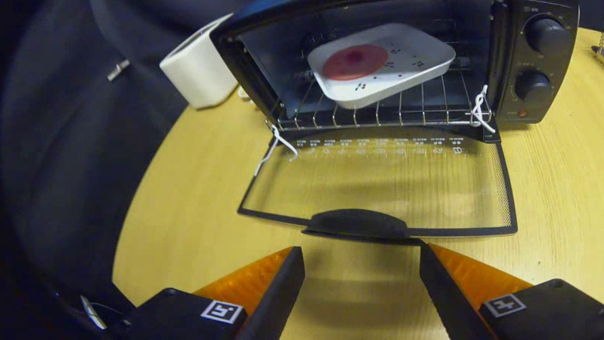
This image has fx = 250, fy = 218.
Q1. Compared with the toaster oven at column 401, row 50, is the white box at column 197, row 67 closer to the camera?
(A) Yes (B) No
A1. B

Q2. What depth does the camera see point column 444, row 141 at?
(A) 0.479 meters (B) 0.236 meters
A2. B

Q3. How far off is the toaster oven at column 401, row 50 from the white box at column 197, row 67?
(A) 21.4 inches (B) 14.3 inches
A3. B

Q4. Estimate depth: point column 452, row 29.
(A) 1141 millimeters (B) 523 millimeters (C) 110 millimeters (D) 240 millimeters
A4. D

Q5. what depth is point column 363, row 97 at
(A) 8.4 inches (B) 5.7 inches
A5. A

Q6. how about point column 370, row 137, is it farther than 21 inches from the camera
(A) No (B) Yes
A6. A

